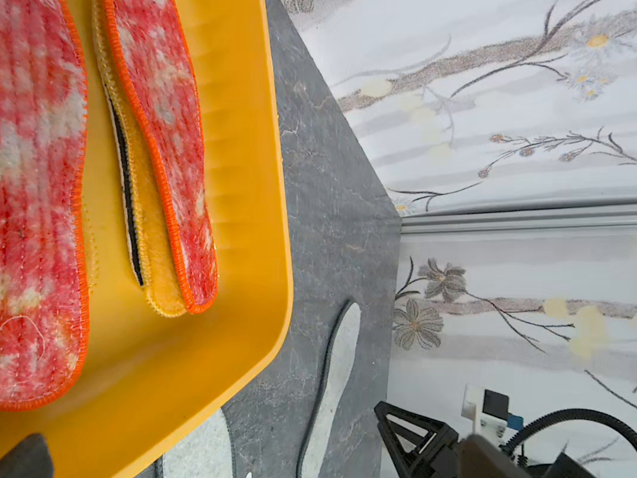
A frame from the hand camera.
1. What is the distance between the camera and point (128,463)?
~18.4 cm
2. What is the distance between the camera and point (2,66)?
~16.0 cm
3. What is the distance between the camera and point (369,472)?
~70.6 cm
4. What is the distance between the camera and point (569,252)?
~84.8 cm
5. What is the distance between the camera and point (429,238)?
~97.0 cm
